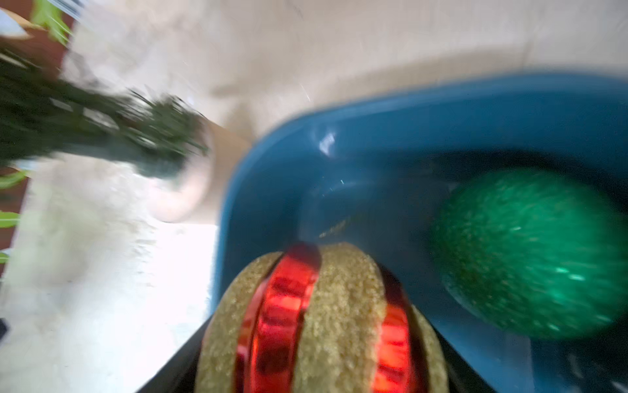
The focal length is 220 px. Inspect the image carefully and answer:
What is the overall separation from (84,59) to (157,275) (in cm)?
43.1

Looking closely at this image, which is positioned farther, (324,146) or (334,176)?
(334,176)

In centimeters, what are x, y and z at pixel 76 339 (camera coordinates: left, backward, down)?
(29.3, -27.3, 16.6)

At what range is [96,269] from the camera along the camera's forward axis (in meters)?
0.28

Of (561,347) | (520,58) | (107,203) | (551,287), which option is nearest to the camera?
(551,287)

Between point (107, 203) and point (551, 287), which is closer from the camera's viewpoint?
point (551, 287)

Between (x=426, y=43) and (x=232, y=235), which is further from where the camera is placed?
(x=426, y=43)

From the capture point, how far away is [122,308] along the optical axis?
0.794ft

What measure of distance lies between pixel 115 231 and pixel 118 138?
216 mm

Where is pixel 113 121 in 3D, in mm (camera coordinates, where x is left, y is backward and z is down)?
(105, -116, -36)

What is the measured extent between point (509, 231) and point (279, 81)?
18.5 cm

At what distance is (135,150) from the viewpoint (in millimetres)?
126

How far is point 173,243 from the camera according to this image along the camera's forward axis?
0.22 metres

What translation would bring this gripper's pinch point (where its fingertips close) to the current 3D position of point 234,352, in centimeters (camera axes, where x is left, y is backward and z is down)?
(1.9, 4.3, -1.6)

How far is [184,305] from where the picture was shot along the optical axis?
20.3cm

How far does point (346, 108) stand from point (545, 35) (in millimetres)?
124

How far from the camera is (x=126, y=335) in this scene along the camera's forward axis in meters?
0.23

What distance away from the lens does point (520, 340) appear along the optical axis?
0.10m

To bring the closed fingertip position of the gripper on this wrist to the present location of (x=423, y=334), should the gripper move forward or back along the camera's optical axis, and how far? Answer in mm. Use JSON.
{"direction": "back", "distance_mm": 39}

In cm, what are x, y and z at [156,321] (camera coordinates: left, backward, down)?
(15.3, -21.5, 11.5)

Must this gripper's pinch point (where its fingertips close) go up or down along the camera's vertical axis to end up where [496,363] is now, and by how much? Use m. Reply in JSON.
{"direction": "down", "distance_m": 0.024}

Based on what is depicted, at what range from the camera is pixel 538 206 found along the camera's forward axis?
0.07m

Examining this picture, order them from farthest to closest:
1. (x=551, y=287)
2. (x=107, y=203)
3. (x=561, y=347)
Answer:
1. (x=107, y=203)
2. (x=561, y=347)
3. (x=551, y=287)

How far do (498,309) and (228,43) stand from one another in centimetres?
28.4

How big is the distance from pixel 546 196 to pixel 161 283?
28.5 centimetres

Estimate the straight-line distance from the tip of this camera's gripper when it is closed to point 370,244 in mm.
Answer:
59

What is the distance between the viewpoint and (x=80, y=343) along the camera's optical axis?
267mm
